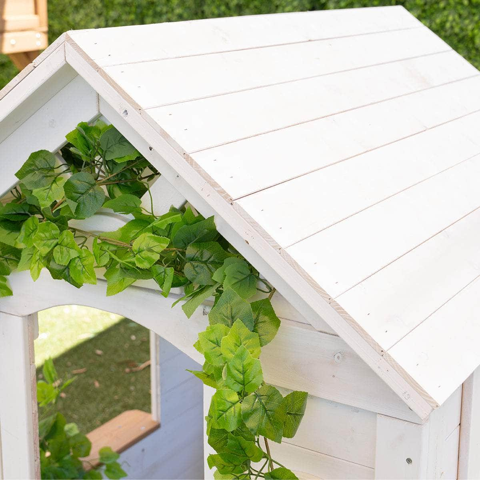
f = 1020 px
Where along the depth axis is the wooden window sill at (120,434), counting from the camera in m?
2.9

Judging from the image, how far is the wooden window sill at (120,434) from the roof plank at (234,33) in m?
1.3

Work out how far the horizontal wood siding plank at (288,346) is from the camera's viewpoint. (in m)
1.8

